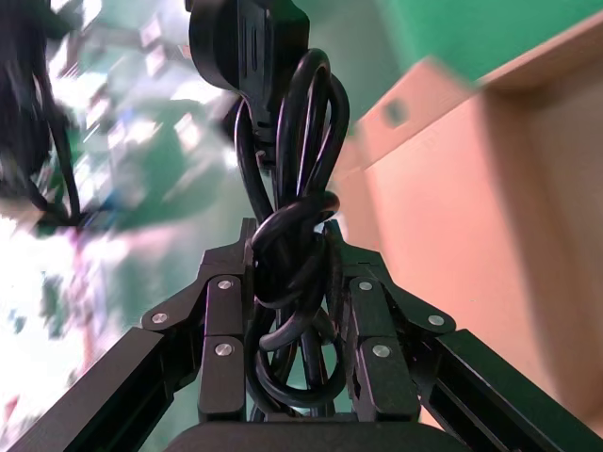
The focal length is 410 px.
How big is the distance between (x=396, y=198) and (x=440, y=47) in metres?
0.147

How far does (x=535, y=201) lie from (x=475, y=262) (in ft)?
0.221

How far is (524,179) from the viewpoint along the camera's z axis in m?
0.315

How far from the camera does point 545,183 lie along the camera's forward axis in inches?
12.40

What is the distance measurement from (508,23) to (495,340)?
248mm

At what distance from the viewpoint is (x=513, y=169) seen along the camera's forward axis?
316 millimetres

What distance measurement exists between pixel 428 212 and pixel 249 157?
0.290 metres

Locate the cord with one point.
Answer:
(290,188)

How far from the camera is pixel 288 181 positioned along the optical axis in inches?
5.34

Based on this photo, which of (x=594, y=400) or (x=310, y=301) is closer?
(x=310, y=301)

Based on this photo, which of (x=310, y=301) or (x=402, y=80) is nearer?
(x=310, y=301)

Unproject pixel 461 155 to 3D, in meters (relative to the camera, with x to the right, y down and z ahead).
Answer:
(0.128, -0.057, 0.343)

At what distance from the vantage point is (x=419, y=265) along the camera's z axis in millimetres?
422

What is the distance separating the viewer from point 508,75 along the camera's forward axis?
0.957ft

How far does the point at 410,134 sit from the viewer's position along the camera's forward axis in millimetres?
399

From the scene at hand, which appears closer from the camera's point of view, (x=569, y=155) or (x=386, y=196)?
(x=569, y=155)

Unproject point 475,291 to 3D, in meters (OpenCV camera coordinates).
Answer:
(0.146, 0.056, 0.359)

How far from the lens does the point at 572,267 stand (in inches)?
12.02
